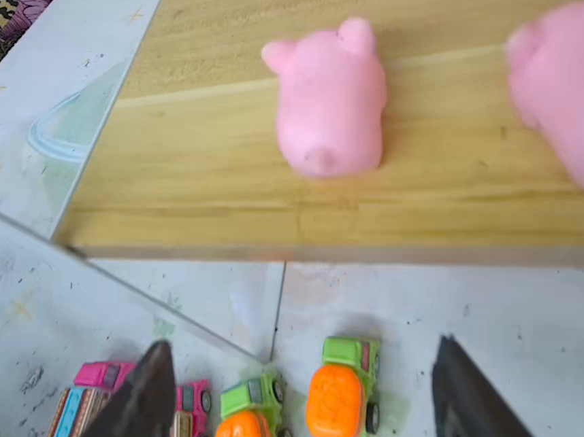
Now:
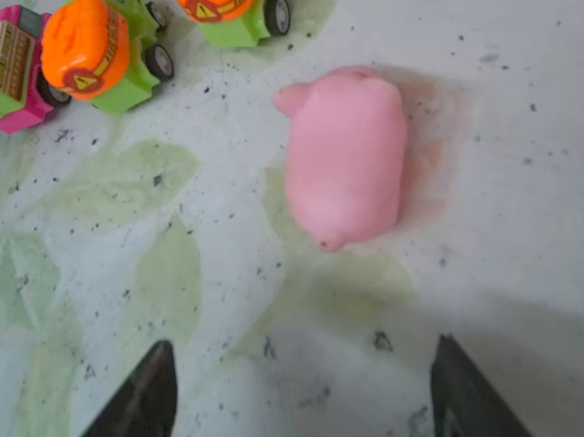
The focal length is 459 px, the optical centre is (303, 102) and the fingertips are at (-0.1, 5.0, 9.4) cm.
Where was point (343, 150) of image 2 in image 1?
out of view
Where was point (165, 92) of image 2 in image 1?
out of view
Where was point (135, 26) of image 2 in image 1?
[270, 418]
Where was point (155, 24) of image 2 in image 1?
[279, 405]
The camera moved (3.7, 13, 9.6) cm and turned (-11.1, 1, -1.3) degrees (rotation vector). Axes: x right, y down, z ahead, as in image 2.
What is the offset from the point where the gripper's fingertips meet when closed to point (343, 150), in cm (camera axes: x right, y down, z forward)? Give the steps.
In image 1: out of view, so can't triangulate
Depth ≈ 11.0 cm
Right of the camera = (x − centre x) × depth / focal length = (343 − 303) × 11.0 / 459 = 1.0 cm
Down from the camera = (y − centre y) × depth / focal length = (150 − 102) × 11.0 / 459 = 1.2 cm
Offset = (right, down, depth) − fingertips = (1.0, 1.2, 11.0) − (-0.1, 5.0, 9.4) = (1.1, -3.8, 1.6) cm
Between the fingers? no
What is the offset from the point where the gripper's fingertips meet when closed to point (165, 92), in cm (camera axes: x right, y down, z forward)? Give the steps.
In image 1: out of view, so can't triangulate
Depth ≈ 17.1 cm
Right of the camera = (x − centre x) × depth / focal length = (165 − 303) × 17.1 / 459 = -5.1 cm
Down from the camera = (y − centre y) × depth / focal length = (92 − 102) × 17.1 / 459 = -0.4 cm
Offset = (right, down, depth) − fingertips = (-5.1, -0.4, 17.1) − (-0.1, 5.0, 9.4) = (-5.0, -5.4, 7.7) cm
Between the fingers? no
